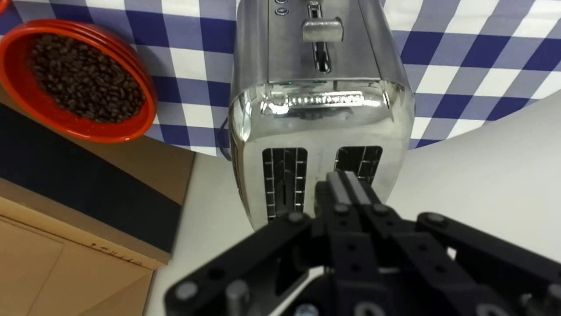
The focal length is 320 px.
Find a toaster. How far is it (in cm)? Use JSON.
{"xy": [322, 110], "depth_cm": 22.9}
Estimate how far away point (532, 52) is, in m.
0.39
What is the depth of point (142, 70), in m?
0.34
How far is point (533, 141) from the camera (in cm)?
54.0
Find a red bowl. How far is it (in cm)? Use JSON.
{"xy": [33, 100], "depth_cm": 38.0}
